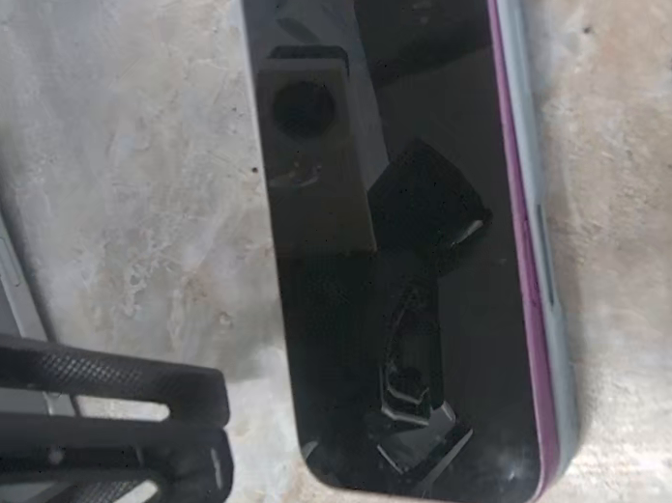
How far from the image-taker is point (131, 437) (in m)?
0.149

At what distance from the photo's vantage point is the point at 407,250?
159mm

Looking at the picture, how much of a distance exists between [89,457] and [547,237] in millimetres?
101

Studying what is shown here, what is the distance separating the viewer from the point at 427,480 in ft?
0.545

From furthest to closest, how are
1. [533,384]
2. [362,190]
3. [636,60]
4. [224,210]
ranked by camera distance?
[224,210], [362,190], [533,384], [636,60]

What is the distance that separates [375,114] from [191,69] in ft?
0.240

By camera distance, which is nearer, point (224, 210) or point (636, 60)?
point (636, 60)

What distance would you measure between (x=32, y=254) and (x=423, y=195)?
17.8 centimetres

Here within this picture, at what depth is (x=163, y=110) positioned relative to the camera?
0.218m

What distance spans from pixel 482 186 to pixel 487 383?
0.142 ft

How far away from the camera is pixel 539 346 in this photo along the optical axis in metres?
0.142

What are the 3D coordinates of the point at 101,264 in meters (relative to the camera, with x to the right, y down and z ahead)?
(-0.076, 0.003, 0.253)

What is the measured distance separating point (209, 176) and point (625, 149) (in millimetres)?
127

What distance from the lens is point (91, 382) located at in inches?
7.54

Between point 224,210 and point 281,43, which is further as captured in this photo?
point 224,210

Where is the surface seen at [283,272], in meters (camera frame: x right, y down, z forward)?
(-0.012, 0.005, 0.185)

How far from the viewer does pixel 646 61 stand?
0.121 metres

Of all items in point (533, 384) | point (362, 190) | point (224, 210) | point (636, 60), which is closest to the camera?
point (636, 60)

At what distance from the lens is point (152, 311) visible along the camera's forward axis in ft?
0.783

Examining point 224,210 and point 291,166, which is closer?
point 291,166

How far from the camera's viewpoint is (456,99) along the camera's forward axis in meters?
0.144

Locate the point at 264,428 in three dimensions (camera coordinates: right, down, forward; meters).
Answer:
(-0.019, 0.050, 0.214)

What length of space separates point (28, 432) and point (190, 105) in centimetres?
10.0
